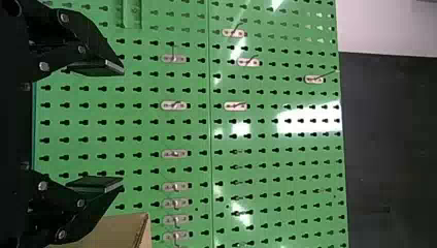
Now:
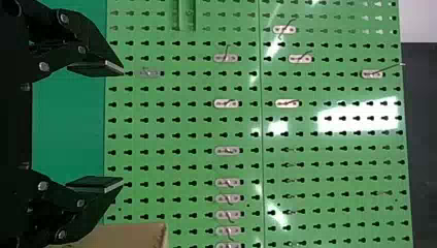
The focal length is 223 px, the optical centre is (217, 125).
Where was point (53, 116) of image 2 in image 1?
out of view
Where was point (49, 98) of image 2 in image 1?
out of view
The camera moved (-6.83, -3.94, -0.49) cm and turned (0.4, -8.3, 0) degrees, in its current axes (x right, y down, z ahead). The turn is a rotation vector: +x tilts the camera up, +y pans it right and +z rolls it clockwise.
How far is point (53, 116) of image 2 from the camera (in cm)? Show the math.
Same point in image 1: out of view, so can't triangulate
Depth ≈ 74.7 cm
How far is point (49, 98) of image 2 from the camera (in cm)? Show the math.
Same point in image 1: out of view, so can't triangulate
Depth ≈ 75.0 cm
